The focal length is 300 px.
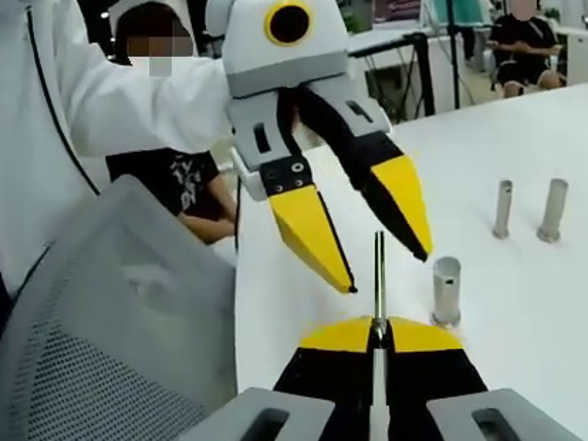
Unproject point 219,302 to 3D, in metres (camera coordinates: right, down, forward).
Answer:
(-0.083, 0.089, 0.313)

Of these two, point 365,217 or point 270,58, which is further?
point 365,217

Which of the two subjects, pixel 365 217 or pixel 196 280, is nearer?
pixel 196 280

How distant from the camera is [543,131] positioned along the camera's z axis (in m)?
0.373

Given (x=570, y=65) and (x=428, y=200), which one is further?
(x=570, y=65)

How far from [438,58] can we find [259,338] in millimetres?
1993

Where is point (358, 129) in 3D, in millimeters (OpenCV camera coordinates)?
(32, -46, 146)

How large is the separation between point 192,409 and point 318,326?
0.141 meters

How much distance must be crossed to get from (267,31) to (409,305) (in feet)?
0.745

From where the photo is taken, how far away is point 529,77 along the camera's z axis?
146.1cm

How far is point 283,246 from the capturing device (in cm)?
35.5

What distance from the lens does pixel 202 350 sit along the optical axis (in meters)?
0.265

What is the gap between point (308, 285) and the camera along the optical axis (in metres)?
0.293

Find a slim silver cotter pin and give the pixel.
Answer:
(378, 271)

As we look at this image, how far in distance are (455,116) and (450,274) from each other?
18.50 inches

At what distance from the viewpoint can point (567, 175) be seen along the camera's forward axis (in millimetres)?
273

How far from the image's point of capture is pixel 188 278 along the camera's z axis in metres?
0.300

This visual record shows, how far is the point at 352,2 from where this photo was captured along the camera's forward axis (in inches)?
165.63
